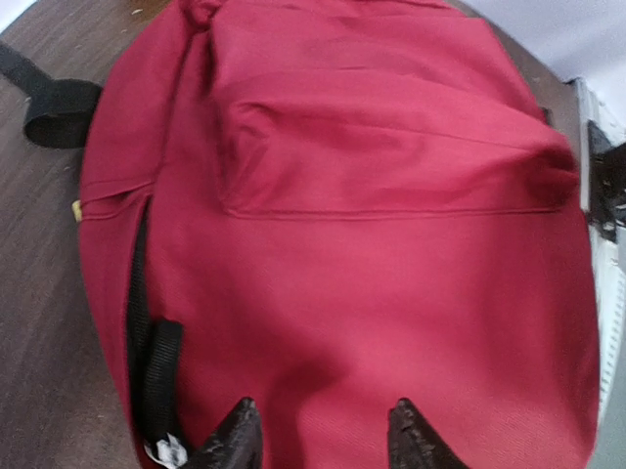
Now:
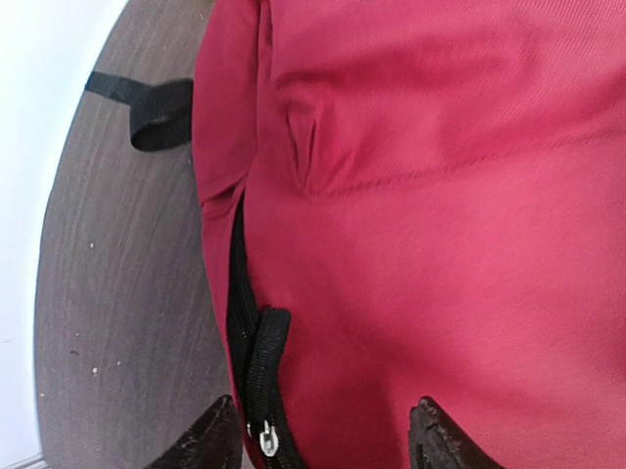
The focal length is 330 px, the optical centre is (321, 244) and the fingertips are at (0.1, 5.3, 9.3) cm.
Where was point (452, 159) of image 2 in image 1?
[347, 206]
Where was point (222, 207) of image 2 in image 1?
[109, 211]
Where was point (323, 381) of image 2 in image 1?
[214, 390]
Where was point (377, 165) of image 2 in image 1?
[290, 198]
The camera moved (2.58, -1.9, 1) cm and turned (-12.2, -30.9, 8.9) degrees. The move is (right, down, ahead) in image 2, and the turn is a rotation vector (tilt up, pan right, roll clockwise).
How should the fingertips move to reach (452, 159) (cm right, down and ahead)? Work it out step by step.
In image 1: (347, 206)
Lens distortion: too large to triangulate
Estimated depth ≈ 10.7 cm
Right of the camera ≈ 4.6 cm
Down from the camera ≈ -3.0 cm
Offset = (right, down, depth) − fingertips = (4.6, -3.0, 10.7) − (0.1, 5.3, 9.3) = (4.5, -8.3, 1.4) cm
Would the fingertips close on that exact spot? no
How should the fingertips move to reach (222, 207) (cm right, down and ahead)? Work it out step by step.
In image 1: (109, 211)
Lens distortion: too large to triangulate
Estimated depth ≈ 17.4 cm
Right of the camera ≈ -5.4 cm
Down from the camera ≈ -2.0 cm
Offset = (right, down, depth) − fingertips = (-5.4, -2.0, 17.4) − (0.1, 5.3, 9.3) = (-5.5, -7.3, 8.1) cm
Would the fingertips close on that exact spot? no
